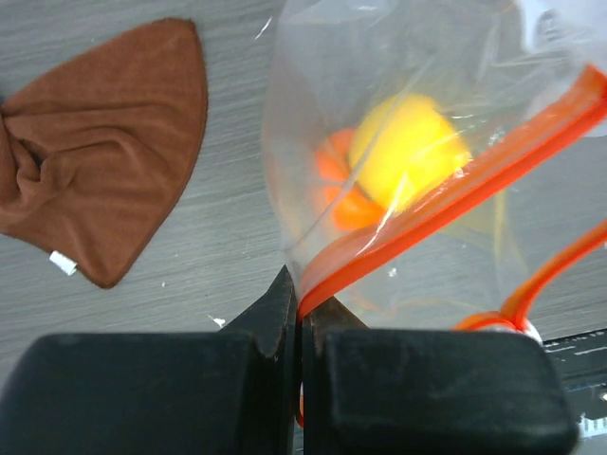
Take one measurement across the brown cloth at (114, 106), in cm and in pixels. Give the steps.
Actual span ~ 24.8 cm
Edges: (39, 246), (161, 19)
Apparent span = sqrt((161 - 39)**2 + (246 - 19)**2) = 258 px
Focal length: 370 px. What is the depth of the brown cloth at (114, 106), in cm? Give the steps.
Depth = focal length * actual span / apparent span = 370 * 24.8 / 258 = 35.6 cm
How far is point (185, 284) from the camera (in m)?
0.382
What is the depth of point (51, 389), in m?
0.032
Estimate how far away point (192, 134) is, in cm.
35.3
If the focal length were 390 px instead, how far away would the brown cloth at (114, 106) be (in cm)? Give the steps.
Depth = focal length * actual span / apparent span = 390 * 24.8 / 258 = 37.5 cm
